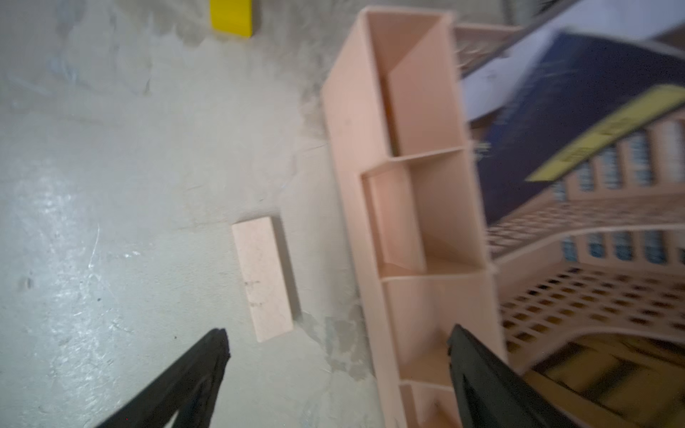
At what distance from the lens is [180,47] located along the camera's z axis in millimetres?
192

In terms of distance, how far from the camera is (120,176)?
173 millimetres

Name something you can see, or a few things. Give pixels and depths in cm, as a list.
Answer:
- pale plank (263, 283): 19.0 cm

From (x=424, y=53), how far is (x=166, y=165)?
0.21m

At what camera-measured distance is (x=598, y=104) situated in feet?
0.51

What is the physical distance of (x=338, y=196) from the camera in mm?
236

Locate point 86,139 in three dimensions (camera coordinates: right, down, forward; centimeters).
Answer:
(-17.6, -4.7, 16.7)

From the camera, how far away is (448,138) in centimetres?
17.6

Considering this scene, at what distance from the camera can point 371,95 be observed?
5.85 inches

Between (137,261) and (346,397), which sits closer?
(137,261)

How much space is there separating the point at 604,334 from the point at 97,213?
0.43 metres

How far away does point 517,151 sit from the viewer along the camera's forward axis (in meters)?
0.18

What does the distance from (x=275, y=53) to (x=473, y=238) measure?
222 mm

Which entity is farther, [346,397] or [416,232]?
[346,397]

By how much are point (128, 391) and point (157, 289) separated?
67 mm

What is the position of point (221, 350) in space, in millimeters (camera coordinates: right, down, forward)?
(-45, 50, 92)

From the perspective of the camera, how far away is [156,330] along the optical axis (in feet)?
0.58
